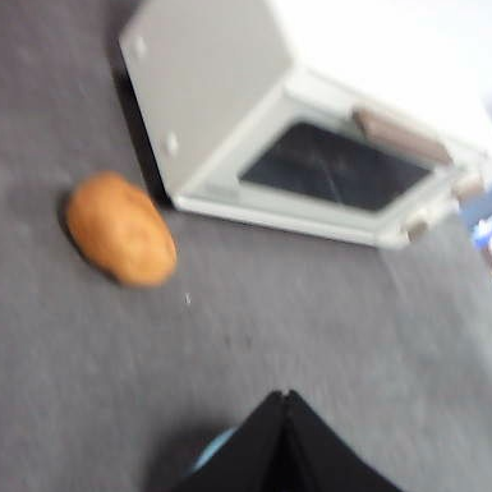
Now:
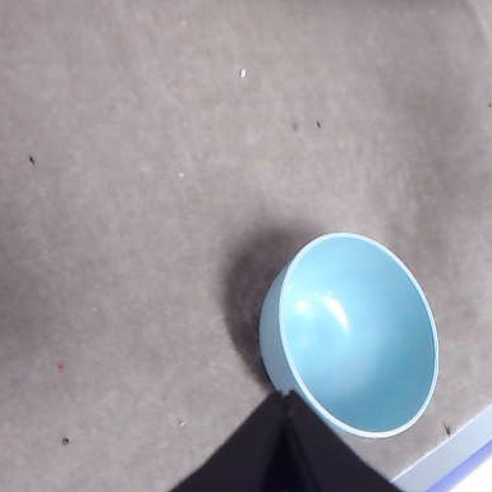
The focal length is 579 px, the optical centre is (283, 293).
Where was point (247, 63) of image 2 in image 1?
[192, 292]
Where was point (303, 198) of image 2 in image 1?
[229, 402]
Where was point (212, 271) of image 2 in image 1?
[138, 461]
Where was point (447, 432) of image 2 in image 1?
out of view
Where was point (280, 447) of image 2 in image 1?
on the gripper
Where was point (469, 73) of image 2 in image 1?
[382, 312]
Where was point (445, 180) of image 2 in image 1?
[360, 398]
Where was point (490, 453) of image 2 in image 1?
out of view
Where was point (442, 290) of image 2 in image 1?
out of view
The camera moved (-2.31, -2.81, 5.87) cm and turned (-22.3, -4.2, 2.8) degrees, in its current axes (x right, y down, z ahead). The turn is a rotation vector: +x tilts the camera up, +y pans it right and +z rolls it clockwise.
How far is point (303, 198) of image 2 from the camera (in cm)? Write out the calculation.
Match in image 1: (229, 402)
Lens distortion: small
Corrected for the turn = (229, 402) rotated by (22.3, 4.2, -2.8) degrees = (272, 175)
Parallax in x = 272 - 303 = -31 px
Pixels from centre = 272 - 283 = -11 px
Depth = (focal length * move right - pixels from centre * move ahead) / parallax = (579 * (-2.31) - (-11) * 5.87) / (-31) = (-1337.49 - (-64.57)) / (-31) = -1272.92 / (-31) = 41.1 cm
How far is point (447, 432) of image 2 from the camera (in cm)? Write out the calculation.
Match in image 1: out of view, so can't triangulate
Estimated depth ≈ 42.9 cm
